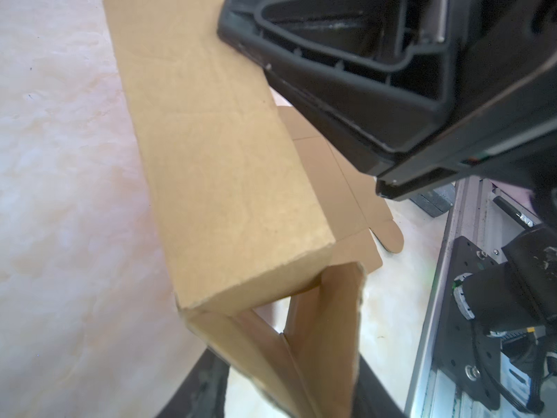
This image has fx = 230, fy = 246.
Q: Less than 3.6 cm from the camera: is that where the spot at (420, 28) is? True or false?
A: false
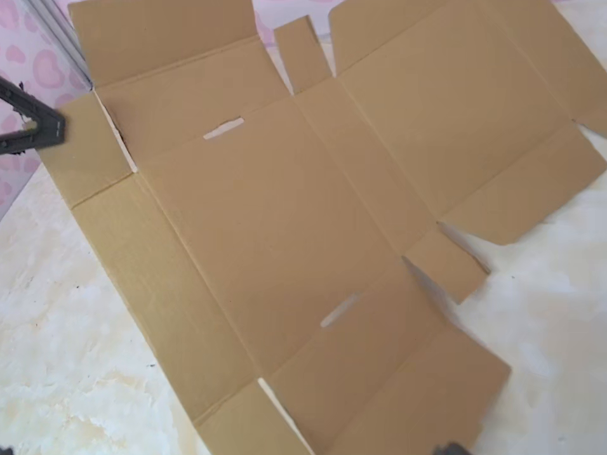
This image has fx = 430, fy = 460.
Q: Less than 90 cm from the camera: is that where the spot at (426, 115) is? True or false?
A: true
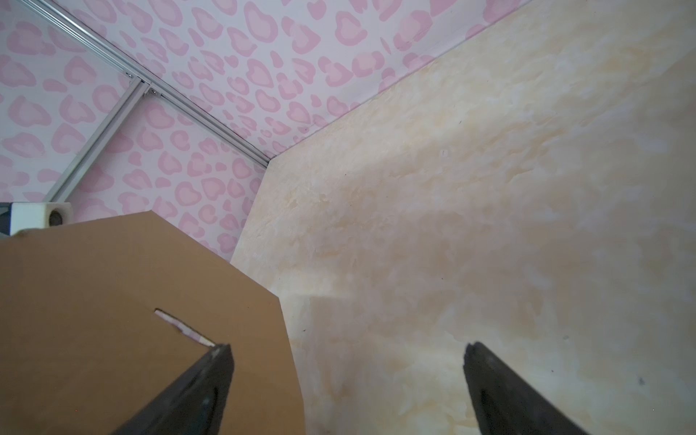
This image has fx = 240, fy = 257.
Q: Less than 20 cm from the camera: is that where the spot at (324, 275) is? True or false?
A: false
